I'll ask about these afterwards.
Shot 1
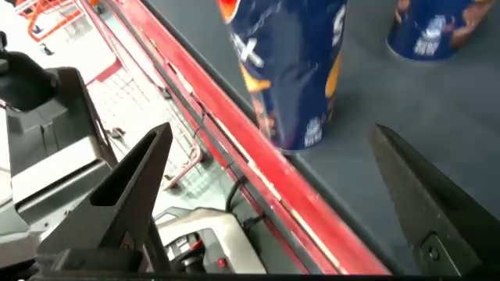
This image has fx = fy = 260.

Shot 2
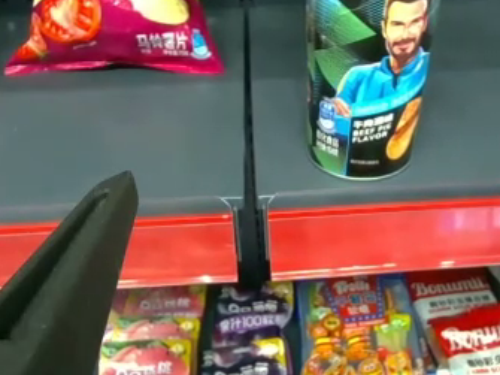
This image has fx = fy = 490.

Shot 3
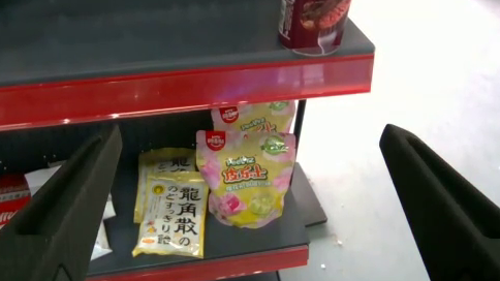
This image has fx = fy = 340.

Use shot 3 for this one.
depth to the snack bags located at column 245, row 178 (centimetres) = 63.5
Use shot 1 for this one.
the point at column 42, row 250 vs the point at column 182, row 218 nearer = point at column 42, row 250
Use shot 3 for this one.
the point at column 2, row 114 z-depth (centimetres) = 30.6
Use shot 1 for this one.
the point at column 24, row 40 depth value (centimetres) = 166.9
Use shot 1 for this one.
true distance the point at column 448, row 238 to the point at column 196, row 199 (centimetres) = 110.9
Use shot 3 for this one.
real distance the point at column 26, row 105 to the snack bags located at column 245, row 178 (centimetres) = 39.9
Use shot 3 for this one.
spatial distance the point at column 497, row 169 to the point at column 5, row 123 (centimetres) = 181.4
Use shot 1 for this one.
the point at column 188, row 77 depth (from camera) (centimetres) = 33.6
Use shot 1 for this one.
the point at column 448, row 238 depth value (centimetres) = 7.2
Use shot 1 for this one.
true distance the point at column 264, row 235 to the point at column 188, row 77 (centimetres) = 85.2
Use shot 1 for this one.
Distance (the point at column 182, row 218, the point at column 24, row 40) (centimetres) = 172.1
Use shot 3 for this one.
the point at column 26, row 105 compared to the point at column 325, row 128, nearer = point at column 26, row 105
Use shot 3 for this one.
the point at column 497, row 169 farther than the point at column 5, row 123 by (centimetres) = 125.0
